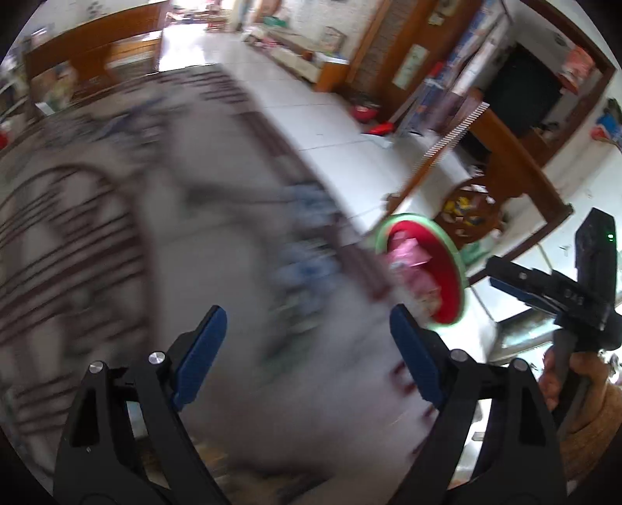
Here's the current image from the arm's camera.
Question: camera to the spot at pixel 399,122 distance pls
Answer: Approximately 75.1 inches.

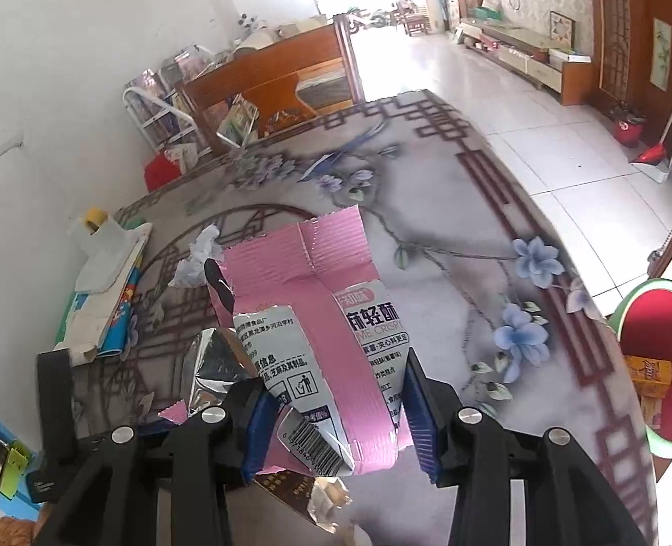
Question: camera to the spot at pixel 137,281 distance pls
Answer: Approximately 19.1 inches.

